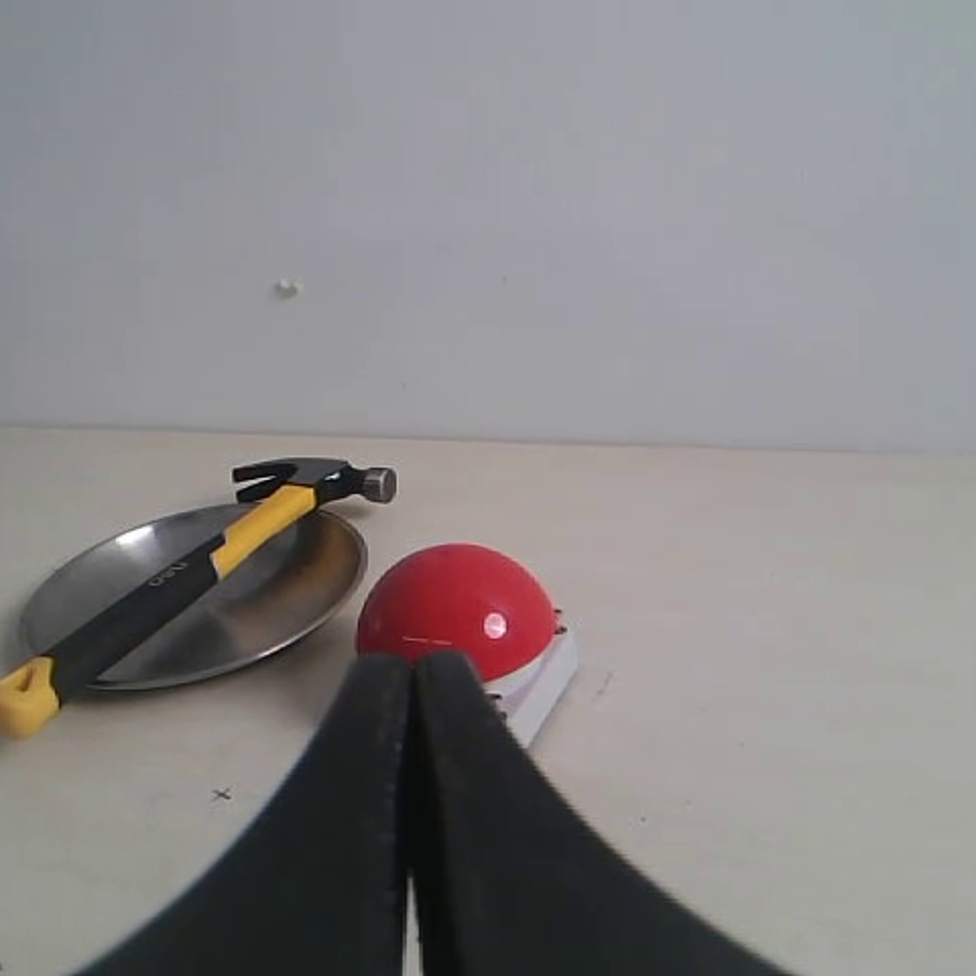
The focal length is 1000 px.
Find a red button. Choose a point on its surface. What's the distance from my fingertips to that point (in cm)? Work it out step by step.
Where the fingertips would meet: at (413, 730), depth: about 12.0 cm
Red button: at (454, 604), depth: about 43.9 cm
Forward = object depth - fingertip depth = 43.9 - 12.0 = 31.9 cm
Right of the fingertips: about 2.2 cm
Down from the fingertips: about 3.5 cm
Total distance = sqrt(forward^2 + right^2 + down^2) = sqrt(31.9^2 + 2.2^2 + 3.5^2) = 32.2 cm
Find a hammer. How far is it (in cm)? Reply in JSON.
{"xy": [159, 590], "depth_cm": 55.0}
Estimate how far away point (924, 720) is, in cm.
42.9
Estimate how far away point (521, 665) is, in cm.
44.2
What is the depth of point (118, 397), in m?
0.91
